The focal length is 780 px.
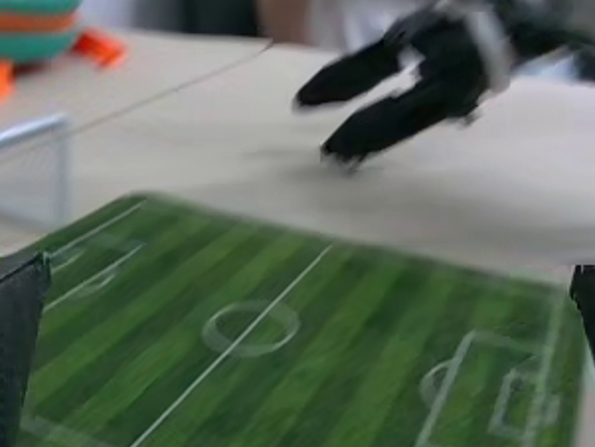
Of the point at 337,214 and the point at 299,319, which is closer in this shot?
the point at 299,319

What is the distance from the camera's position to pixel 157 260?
336 mm

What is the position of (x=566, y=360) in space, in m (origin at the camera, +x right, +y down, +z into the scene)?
(0.096, 0.049, 0.282)

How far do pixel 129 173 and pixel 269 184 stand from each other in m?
0.080

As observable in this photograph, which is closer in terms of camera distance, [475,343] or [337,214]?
[475,343]

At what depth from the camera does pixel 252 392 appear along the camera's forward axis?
0.251 metres

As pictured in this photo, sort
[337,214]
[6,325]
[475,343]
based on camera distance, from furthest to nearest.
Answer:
[337,214]
[475,343]
[6,325]

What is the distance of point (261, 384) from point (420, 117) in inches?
8.71

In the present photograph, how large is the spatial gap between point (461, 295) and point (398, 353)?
5.7cm

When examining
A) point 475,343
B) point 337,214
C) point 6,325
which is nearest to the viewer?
point 6,325

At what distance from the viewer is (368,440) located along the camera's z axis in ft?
0.766

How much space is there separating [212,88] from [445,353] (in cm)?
41.5

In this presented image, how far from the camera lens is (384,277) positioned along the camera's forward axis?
337 millimetres

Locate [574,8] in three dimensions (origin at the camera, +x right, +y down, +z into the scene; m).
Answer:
(0.142, -0.111, 0.410)

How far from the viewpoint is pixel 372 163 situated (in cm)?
48.5

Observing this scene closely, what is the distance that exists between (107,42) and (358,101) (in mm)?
256

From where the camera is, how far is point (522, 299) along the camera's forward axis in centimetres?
32.5

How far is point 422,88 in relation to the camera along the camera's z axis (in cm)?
43.1

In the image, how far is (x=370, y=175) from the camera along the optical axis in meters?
0.461

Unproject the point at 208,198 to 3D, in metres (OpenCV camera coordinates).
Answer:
(-0.047, -0.013, 0.411)

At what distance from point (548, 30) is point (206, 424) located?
0.296m

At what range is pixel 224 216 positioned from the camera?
0.387 metres

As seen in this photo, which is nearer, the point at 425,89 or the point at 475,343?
the point at 475,343
